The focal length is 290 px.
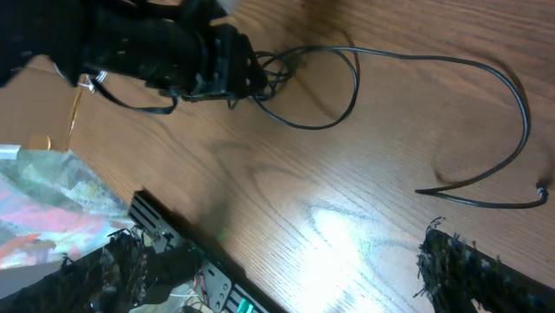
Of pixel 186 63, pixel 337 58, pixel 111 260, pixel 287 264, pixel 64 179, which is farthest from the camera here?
pixel 64 179

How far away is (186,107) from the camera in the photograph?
0.551m

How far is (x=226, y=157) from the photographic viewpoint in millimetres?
501

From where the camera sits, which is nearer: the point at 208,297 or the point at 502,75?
the point at 502,75

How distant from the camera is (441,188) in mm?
337

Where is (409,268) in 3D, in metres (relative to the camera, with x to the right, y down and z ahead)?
(0.164, 0.139, 0.354)

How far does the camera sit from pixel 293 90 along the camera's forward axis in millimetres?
436

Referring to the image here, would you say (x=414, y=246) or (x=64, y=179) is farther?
(x=64, y=179)

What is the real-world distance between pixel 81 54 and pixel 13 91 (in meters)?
0.683

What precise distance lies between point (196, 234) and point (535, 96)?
20.86 inches

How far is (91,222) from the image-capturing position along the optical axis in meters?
1.001

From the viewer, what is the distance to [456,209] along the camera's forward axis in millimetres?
329

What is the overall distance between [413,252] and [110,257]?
0.359m

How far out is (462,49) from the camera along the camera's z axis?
12.90 inches

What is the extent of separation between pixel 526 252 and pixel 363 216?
16.9 centimetres

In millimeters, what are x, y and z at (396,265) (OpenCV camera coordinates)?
(152, 138, 361)

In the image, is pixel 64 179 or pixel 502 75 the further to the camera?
pixel 64 179

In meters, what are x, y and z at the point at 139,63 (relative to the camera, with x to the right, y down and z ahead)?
(-0.109, -0.074, 0.223)

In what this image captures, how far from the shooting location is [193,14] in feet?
0.890

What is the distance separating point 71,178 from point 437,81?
3.258ft

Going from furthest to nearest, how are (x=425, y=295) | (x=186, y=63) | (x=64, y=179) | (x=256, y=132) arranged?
1. (x=64, y=179)
2. (x=256, y=132)
3. (x=425, y=295)
4. (x=186, y=63)

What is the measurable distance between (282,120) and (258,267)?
0.242 metres

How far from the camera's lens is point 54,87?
0.714m
